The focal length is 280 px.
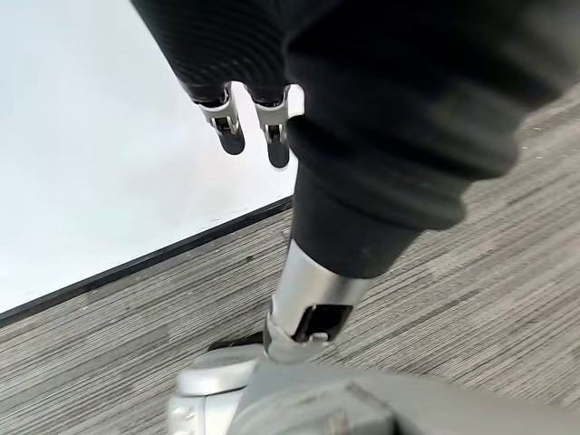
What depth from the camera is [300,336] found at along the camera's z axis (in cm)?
8.8

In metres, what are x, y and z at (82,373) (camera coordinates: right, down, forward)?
(-0.371, 0.246, 0.492)

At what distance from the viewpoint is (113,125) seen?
0.220 metres

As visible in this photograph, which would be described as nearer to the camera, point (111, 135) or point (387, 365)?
point (111, 135)

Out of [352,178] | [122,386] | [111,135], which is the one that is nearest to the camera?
[352,178]

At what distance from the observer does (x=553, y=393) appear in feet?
1.788

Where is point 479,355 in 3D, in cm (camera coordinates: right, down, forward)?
(35.0, 23.4, 54.0)

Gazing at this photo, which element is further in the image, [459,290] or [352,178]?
[459,290]

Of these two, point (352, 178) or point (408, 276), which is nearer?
point (352, 178)

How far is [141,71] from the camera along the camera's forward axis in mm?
185

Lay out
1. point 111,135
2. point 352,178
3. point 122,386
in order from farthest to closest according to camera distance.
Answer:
point 122,386, point 111,135, point 352,178

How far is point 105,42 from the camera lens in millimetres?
161

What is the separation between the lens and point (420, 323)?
0.538 metres

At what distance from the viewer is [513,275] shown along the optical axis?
1.883ft

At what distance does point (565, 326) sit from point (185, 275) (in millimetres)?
758

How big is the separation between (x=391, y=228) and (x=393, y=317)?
52.7 cm

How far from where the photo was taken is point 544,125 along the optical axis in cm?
64.6

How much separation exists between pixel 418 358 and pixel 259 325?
11.79 inches

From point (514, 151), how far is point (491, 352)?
63.9cm

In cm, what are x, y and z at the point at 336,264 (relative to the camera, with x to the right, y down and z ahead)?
(1.0, 0.8, 6.9)

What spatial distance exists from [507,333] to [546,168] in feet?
1.224

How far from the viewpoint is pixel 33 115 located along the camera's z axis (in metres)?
0.190

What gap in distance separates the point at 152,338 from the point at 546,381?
0.752 meters
